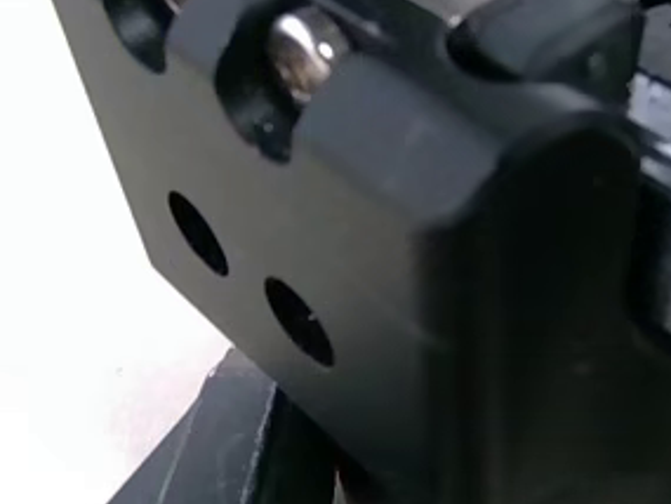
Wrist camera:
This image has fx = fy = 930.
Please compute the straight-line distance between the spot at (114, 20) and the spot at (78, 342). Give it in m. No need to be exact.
Measured point to point, the spot at (114, 20) and the spot at (78, 342) are 0.07 meters apart.

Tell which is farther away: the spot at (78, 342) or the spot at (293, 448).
Of the spot at (78, 342) and the spot at (293, 448), the more remote from the camera is the spot at (78, 342).

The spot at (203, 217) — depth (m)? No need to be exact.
From where the picture was taken, the spot at (203, 217) is about 0.06 meters away.

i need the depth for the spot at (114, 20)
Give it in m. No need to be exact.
The camera sees the spot at (114, 20) at a depth of 0.06 meters.

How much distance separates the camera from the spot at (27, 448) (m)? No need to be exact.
Seen from the camera, the spot at (27, 448) lies at a depth of 0.11 meters.

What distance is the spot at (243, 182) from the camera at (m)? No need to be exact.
The scene depth at the spot at (243, 182) is 0.05 meters.

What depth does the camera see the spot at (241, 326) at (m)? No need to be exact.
The depth of the spot at (241, 326) is 0.06 meters.

